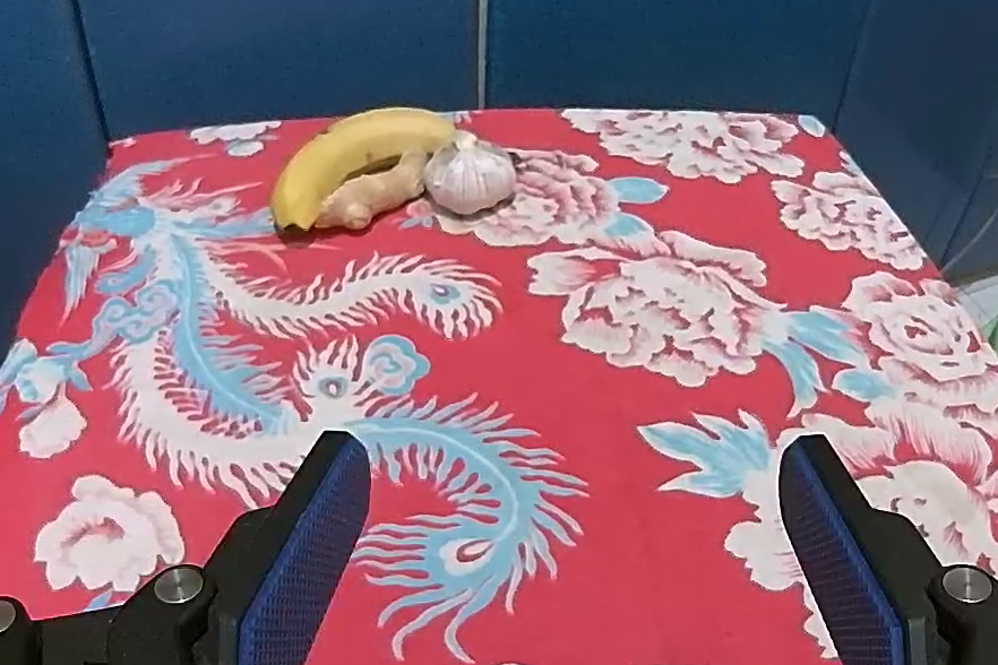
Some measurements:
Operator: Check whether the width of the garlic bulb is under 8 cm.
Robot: Yes
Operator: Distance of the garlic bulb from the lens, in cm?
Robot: 40.2 cm
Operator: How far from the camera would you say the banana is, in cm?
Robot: 43.3 cm
